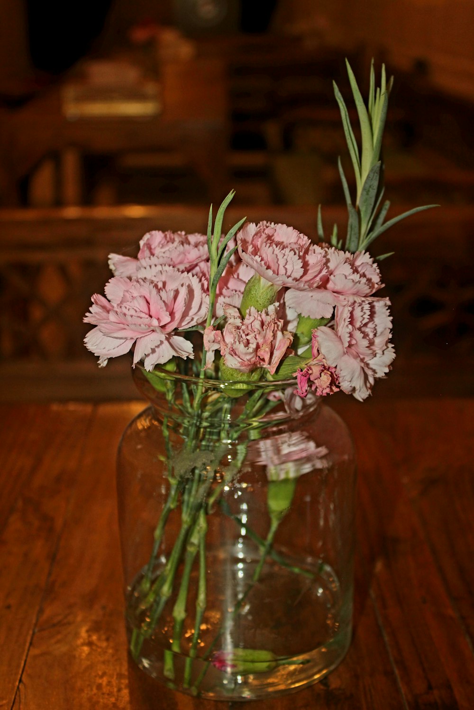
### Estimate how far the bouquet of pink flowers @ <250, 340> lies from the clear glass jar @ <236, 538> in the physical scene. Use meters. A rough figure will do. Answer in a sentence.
The bouquet of pink flowers @ <250, 340> lies at a distance from the clear glass jar @ <236, 538> of about 0.18 metres.

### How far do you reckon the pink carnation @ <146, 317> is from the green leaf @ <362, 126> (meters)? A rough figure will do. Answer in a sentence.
Going straight from the pink carnation @ <146, 317> to the green leaf @ <362, 126> covers 0.14 metres.

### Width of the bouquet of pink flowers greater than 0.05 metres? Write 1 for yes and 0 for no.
1

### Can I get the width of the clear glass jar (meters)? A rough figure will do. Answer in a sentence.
The clear glass jar is approximately 0.13 metres in width.

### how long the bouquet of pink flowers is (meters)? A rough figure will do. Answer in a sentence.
The longest visible dimension of the bouquet of pink flowers is 0.29 metres.

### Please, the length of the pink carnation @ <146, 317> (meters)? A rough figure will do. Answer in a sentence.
The estimated length of the pink carnation @ <146, 317> is 0.06 metres.

